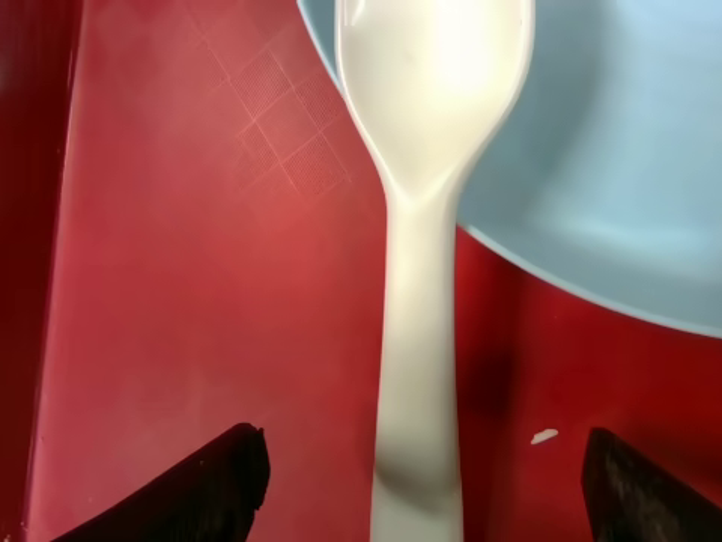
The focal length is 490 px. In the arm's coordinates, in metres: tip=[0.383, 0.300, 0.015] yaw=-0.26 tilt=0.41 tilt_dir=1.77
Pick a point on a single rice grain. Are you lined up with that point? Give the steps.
Single rice grain: pixel (543, 437)
Going straight down, the gripper lands at: (418, 449)
Gap right in the picture ~ 0.024 m
Gap up in the picture ~ -0.004 m
Picture right, in the arm's axes = (cos(yaw), sin(yaw)) = (cos(-0.26), sin(-0.26)) = (0.966, -0.257)
Picture up, in the arm's axes = (-sin(yaw), cos(yaw)) = (0.257, 0.966)
Move = gap right * picture right + gap up * picture up = 0.024 * (0.966, -0.257) + (-0.004) * (0.257, 0.966) = (0.022, -0.010) m
New position = tip + move = (0.383, 0.300) + (0.022, -0.010) = (0.405, 0.290) m
Length of the move = sqrt(0.022**2 + (-0.010)**2) = 0.024 m
Lined up (within 0.02 m)? 0.024 >= 0.02, so no
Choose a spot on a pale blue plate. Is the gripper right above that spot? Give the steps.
Pale blue plate: pixel (695, 151)
Going straight down, the gripper lands at: (418, 449)
Gap right in the picture ~ 0.054 m
Gap up in the picture ~ 0.059 m
Picture right, in the arm's axes = (cos(yaw), sin(yaw)) = (cos(-0.26), sin(-0.26)) = (0.966, -0.257)
Picture up, in the arm's axes = (-sin(yaw), cos(yaw)) = (0.257, 0.966)
Move = gap right * picture right + gap up * picture up = 0.054 * (0.966, -0.257) + 0.059 * (0.257, 0.966) = (0.067, 0.043) m
New position = tip + move = (0.383, 0.300) + (0.067, 0.043) = (0.450, 0.343) m
Length of the move = sqrt(0.067**2 + 0.043**2) = 0.080 m
Lined up (within 0.02 m)? 0.080 >= 0.02, so no
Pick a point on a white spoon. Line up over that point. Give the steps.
White spoon: pixel (424, 226)
Going straight down, the gripper lands at: (418, 449)
Gap right in the picture ~ 0.001 m
Gap up in the picture ~ 0.044 m
Picture right, in the arm's axes = (cos(yaw), sin(yaw)) = (cos(-0.26), sin(-0.26)) = (0.966, -0.257)
Picture up, in the arm's axes = (-sin(yaw), cos(yaw)) = (0.257, 0.966)
Move = gap right * picture right + gap up * picture up = 0.001 * (0.966, -0.257) + 0.044 * (0.257, 0.966) = (0.012, 0.042) m
New position = tip + move = (0.383, 0.300) + (0.012, 0.042) = (0.395, 0.342) m
Length of the move = sqrt(0.012**2 + 0.042**2) = 0.044 m
Lined up before moving (within 0.02 m)? 0.044 >= 0.02, so no
